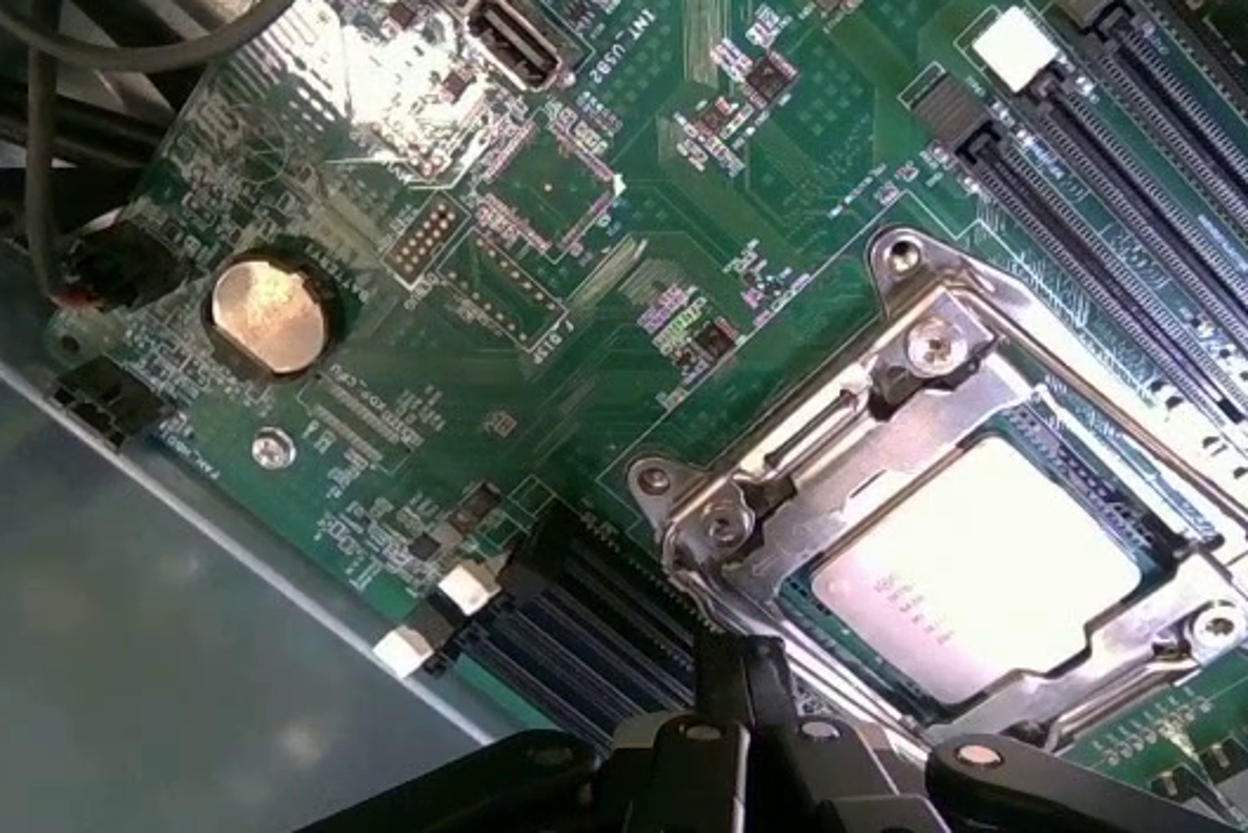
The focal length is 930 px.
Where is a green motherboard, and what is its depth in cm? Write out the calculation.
Pixel: (583, 246)
Opposite edges: (126, 217), (1239, 217)
Size in the image = 1239 − 126 = 1113 px
Actual size ≈ 17.3 cm
Distance = focal length × actual size / size in the image = 930 × 17.3 / 1113 = 14.5 cm
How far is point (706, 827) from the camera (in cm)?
8.6
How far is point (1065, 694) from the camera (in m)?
0.162
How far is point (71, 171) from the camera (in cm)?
15.4
